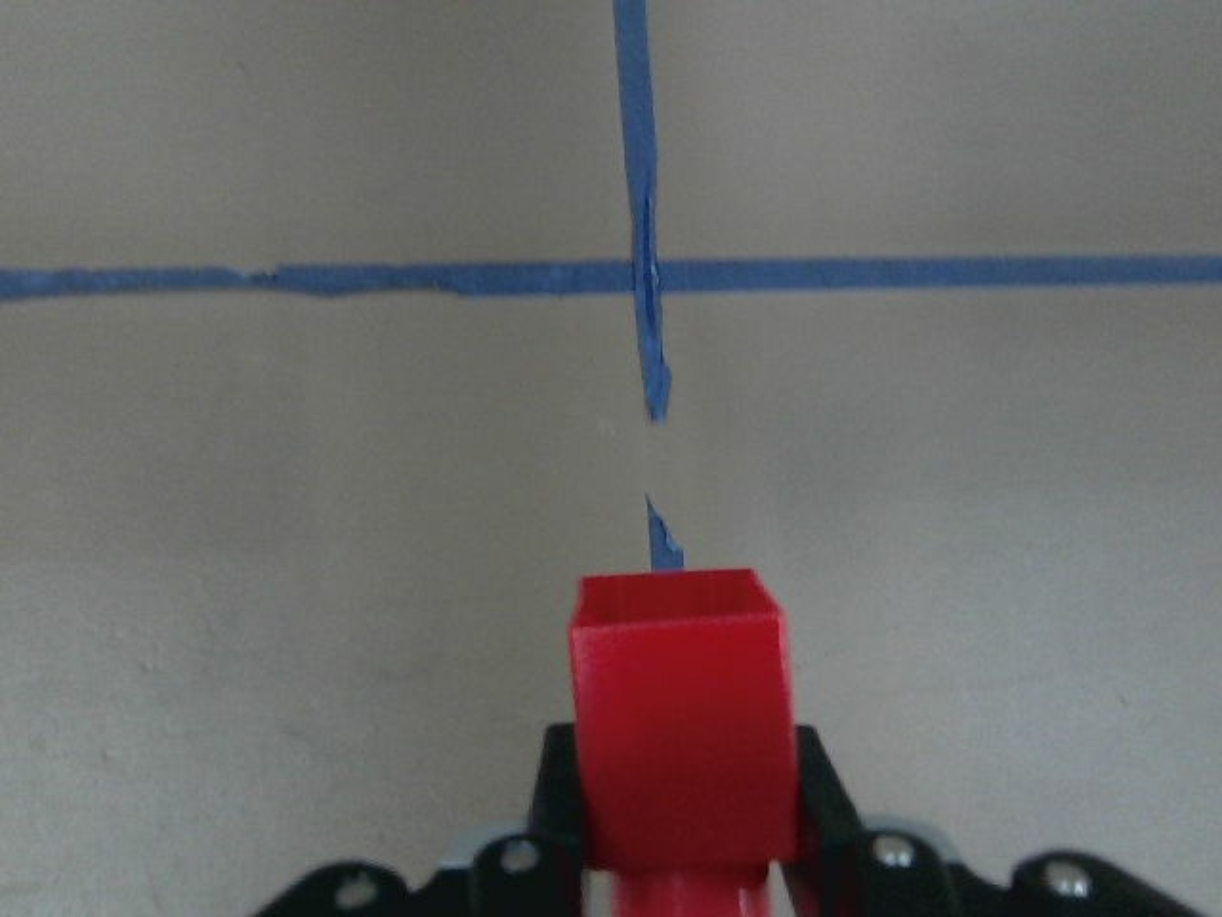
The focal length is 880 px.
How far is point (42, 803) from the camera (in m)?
0.234
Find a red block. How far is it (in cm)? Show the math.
Pixel: (680, 667)
Edges: (673, 573), (695, 868)
Size in the image = √((695 − 673)² + (868 − 573)²) = 296 px
Actual size ≈ 4.4 cm
Distance = focal length × actual size / size in the image = 880 × 4.4 / 296 = 13.1 cm
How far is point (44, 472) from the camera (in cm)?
23.5
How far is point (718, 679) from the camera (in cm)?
12.5
